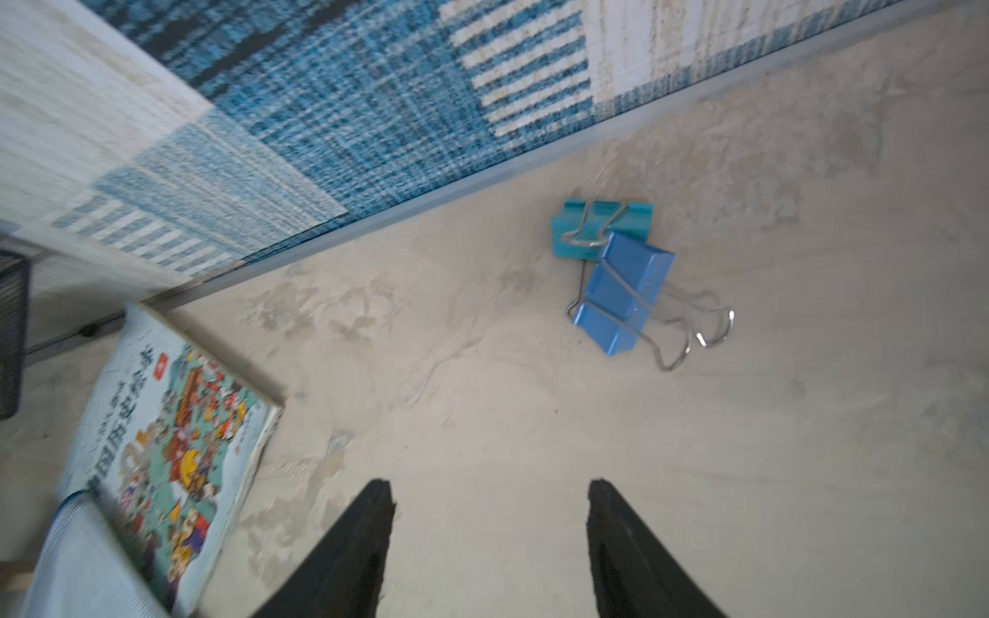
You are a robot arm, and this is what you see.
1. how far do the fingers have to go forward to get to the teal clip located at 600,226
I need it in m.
0.124 metres.
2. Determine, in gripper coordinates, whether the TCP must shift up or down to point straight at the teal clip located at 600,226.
Up.
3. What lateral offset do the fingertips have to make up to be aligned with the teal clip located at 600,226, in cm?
Right 5.9 centimetres.
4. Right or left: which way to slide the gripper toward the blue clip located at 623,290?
Right.
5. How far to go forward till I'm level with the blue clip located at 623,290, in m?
0.091 metres.
